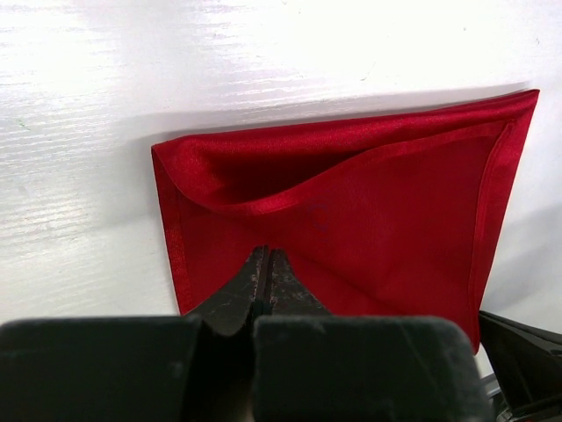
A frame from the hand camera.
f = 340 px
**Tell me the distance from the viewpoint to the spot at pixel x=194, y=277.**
~19.0 cm

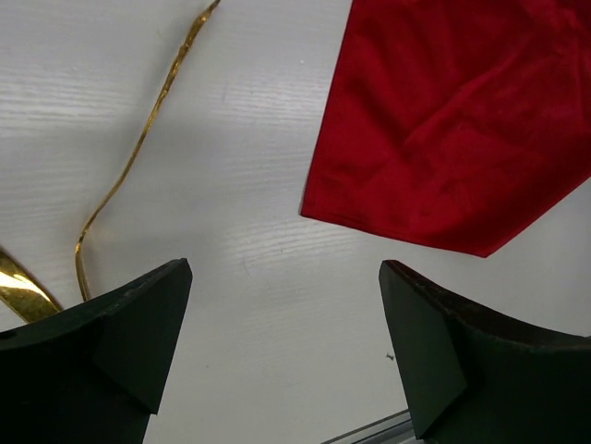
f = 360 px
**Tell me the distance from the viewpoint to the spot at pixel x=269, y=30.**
~23.0 cm

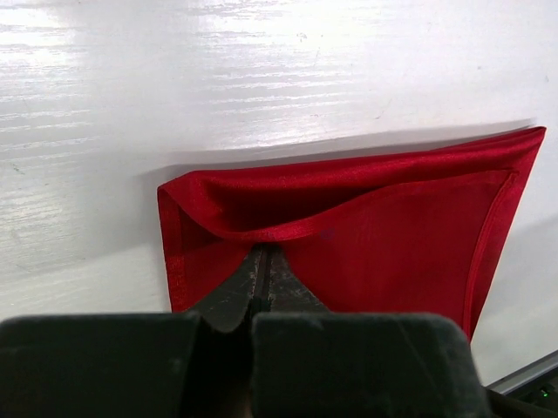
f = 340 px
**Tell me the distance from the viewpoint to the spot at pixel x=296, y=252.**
~18.3 cm

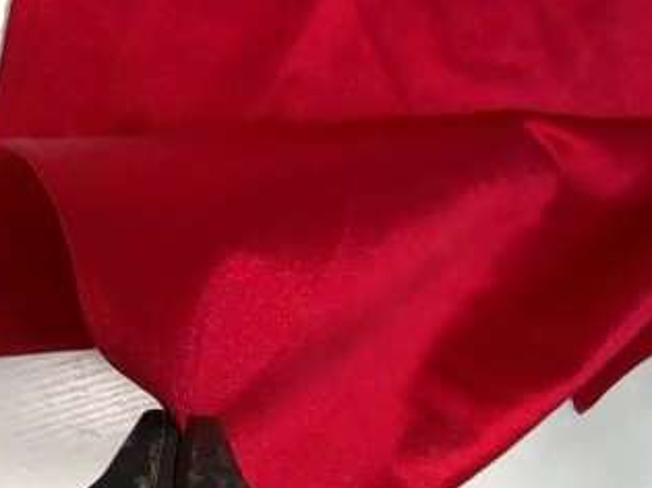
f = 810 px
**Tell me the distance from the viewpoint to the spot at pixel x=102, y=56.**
~24.9 cm

